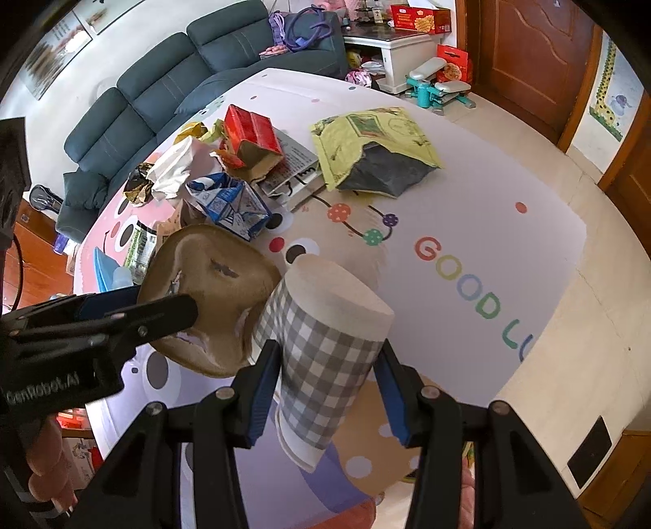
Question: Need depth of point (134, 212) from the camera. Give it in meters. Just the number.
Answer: 0.318

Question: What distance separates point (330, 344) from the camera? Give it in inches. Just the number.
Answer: 3.5

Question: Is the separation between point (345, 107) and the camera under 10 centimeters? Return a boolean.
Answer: False

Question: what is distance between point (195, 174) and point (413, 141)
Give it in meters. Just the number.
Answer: 0.220

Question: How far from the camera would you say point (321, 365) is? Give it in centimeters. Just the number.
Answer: 9.1

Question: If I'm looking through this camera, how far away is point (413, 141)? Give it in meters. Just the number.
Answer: 0.189

